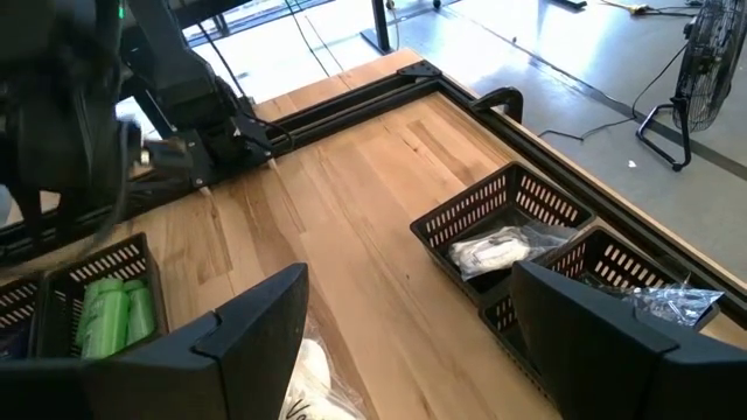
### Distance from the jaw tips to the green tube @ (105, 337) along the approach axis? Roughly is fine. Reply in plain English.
For the fingertips to be even with the green tube @ (105, 337), the arm must advance 20 cm.

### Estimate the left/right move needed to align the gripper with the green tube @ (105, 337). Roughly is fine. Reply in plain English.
I need to move sideways to line up with the green tube @ (105, 337), and the move is 28 cm to the left.

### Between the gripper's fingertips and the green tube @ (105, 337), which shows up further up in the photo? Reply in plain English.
In the photo, the gripper's fingertips appear further up.

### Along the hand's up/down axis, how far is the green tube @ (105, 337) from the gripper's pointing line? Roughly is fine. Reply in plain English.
To bring the jaws onto the green tube @ (105, 337) vertically in the wrist view, the gripper should travel 19 cm down.

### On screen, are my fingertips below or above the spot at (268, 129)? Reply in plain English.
The fingertips appear below the spot at (268, 129) in the 2D image.

